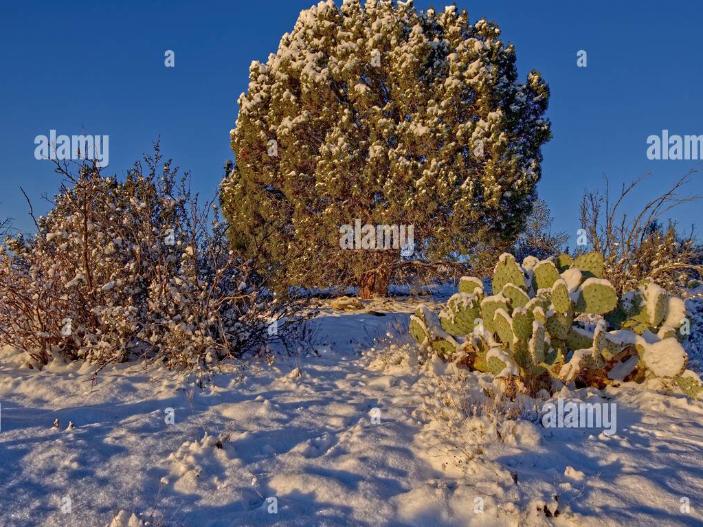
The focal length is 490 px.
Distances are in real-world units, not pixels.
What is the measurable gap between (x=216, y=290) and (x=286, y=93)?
28.4 feet

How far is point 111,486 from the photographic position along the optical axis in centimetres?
288

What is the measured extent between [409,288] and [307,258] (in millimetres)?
3161

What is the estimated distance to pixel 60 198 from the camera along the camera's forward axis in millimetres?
6679

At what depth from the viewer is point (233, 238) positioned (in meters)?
15.2

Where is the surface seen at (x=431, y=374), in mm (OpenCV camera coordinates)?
(885, 1210, 5337)

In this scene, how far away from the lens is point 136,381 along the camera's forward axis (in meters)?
5.14

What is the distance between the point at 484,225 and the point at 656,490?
9.80m

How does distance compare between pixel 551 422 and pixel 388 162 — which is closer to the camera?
pixel 551 422

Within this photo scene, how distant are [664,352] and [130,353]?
18.7 feet

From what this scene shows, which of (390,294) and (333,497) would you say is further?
(390,294)

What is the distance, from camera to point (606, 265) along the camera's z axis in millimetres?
8244

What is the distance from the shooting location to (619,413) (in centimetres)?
423

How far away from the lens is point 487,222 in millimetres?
12219

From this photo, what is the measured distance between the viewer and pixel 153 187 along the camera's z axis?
6.73 meters

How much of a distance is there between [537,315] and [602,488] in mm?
2143

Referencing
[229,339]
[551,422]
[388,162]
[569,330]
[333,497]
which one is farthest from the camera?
[388,162]

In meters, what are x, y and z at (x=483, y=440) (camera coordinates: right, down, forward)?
(0.95, 1.26, 3.47)

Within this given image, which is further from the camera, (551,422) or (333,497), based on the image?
(551,422)

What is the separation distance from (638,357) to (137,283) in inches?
221

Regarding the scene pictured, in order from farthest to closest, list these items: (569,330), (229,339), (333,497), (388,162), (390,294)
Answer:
(390,294)
(388,162)
(229,339)
(569,330)
(333,497)

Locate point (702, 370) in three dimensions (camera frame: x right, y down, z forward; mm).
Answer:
(4053, 1235, 5465)

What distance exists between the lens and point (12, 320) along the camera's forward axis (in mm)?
5637
